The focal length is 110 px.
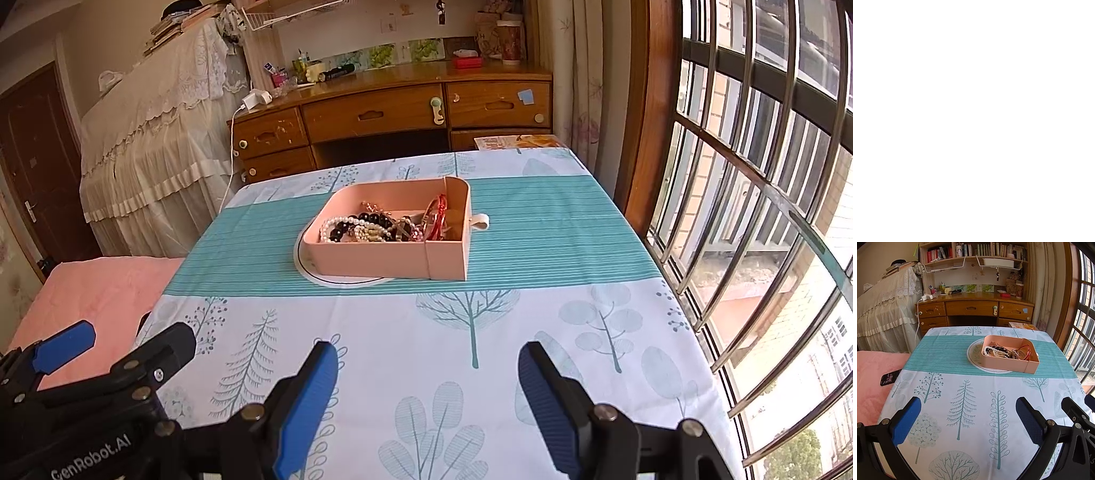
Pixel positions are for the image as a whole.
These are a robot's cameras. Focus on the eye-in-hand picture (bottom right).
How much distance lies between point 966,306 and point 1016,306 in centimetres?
45.4

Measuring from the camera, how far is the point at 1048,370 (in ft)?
1.094

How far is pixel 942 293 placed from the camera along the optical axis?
118.3 centimetres

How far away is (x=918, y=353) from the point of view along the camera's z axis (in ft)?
1.338

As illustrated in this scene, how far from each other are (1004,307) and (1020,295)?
1.032ft

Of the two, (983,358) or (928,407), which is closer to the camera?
(928,407)

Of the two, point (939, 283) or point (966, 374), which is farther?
point (939, 283)

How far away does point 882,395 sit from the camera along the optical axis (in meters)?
0.391

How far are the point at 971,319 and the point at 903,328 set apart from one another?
76.1cm

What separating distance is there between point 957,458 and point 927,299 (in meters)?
1.311

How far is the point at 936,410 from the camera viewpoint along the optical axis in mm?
239

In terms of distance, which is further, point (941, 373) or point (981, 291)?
point (981, 291)

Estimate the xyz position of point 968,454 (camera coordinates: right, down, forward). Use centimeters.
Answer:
(-1.1, 18.4, 16.6)

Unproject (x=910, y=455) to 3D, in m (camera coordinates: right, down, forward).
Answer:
(-0.136, 0.203, 0.147)

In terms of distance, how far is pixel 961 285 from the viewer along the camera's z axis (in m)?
1.245

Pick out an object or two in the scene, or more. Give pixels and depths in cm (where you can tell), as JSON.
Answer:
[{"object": "white plate", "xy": [974, 353], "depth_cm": 40.1}, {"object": "red bangle", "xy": [1025, 349]}, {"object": "white pearl strand", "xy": [991, 349]}, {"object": "wooden desk", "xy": [972, 307], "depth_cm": 96.1}, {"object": "tree-print cloth", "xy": [968, 406], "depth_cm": 25.1}, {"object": "pink box", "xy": [1006, 365], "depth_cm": 32.5}]

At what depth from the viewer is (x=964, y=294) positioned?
112.8cm

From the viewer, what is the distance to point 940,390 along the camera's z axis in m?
0.283
